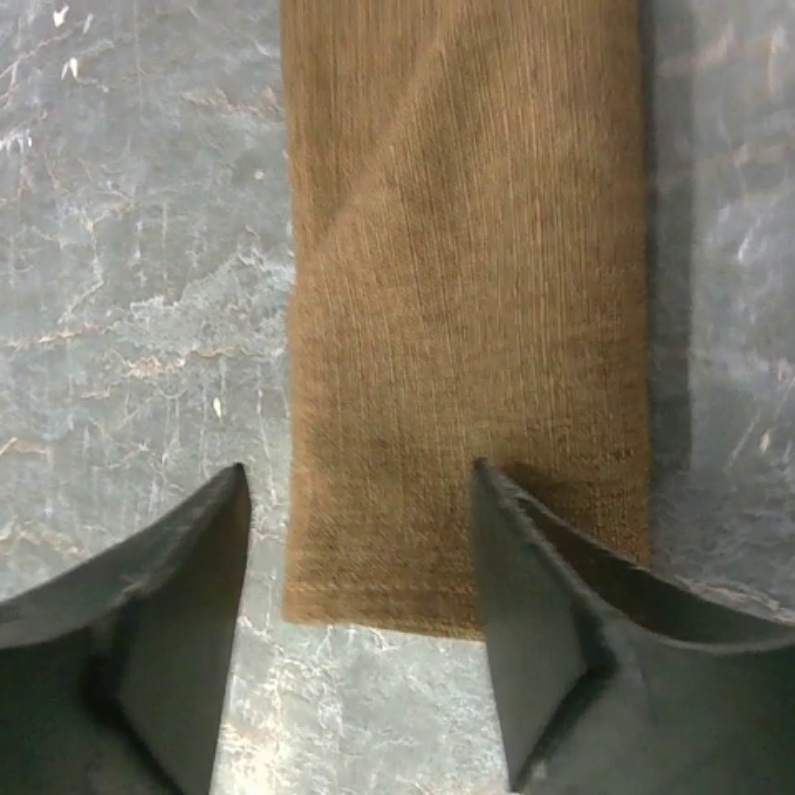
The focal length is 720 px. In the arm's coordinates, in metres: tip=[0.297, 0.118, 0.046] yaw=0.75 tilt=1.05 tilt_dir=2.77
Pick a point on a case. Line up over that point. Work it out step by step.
Case: pixel (462, 249)
Spot straight below the gripper: (392, 475)
Offset right in the picture ≈ 0.020 m
Offset up in the picture ≈ 0.047 m
Picture right, in the arm's axes = (cos(yaw), sin(yaw)) = (cos(0.75), sin(0.75)) = (0.732, 0.682)
Picture up, in the arm's axes = (-sin(yaw), cos(yaw)) = (-0.682, 0.732)
Move = offset right * picture right + offset up * picture up = 0.020 * (0.732, 0.682) + 0.047 * (-0.682, 0.732) = (-0.017, 0.048) m
New position = tip + move = (0.297, 0.118) + (-0.017, 0.048) = (0.280, 0.166) m
Length of the move = sqrt((-0.017)^2 + 0.048^2) = 0.051 m
Lined up to begin with (within 0.02 m)? 0.051 >= 0.02, so no
